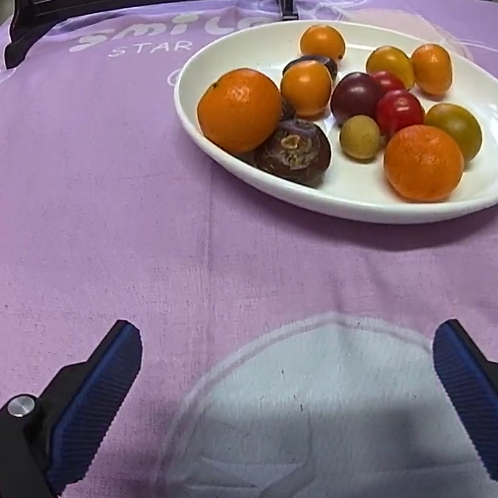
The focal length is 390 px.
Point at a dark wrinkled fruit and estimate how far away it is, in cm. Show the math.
Position in the image: (294, 151)
Edges: (266, 140), (329, 161)
Span in pixels = √((329 - 266)² + (161 - 140)²) = 66 px
Actual span ≈ 3.5 cm
Distance from the camera = focal length · actual span / span in pixels = 390 · 3.5 / 66 = 20.7 cm
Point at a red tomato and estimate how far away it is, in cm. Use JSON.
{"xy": [398, 112], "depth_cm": 21.4}
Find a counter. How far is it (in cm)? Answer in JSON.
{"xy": [101, 213], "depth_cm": 20.5}
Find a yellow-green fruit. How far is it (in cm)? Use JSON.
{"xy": [455, 130], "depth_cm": 21.8}
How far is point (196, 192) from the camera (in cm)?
21.9
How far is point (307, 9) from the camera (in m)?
0.446
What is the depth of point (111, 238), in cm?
19.4
